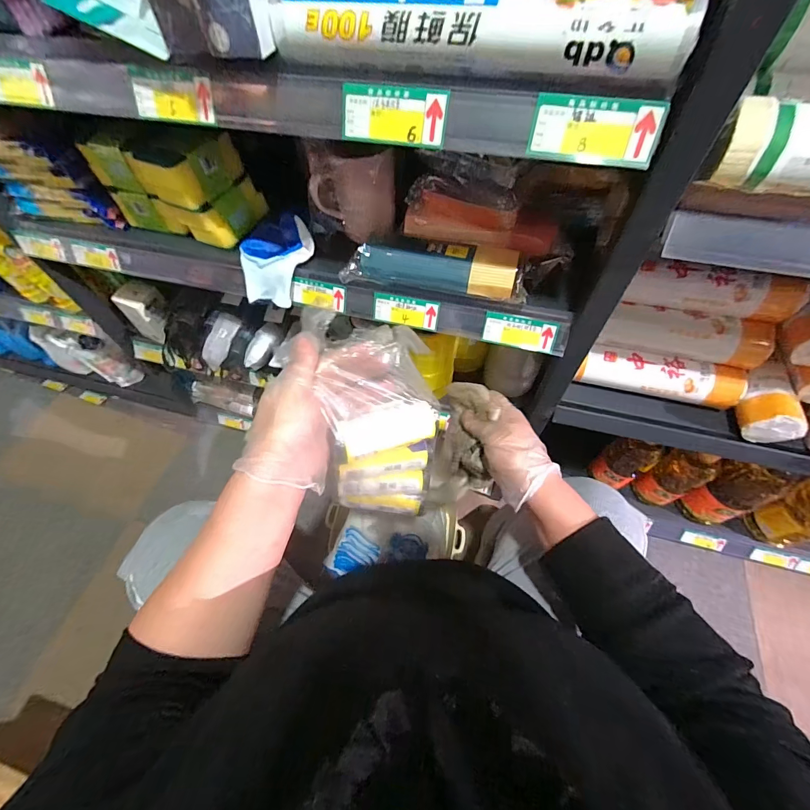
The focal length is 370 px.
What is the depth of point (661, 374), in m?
0.537
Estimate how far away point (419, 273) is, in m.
0.449
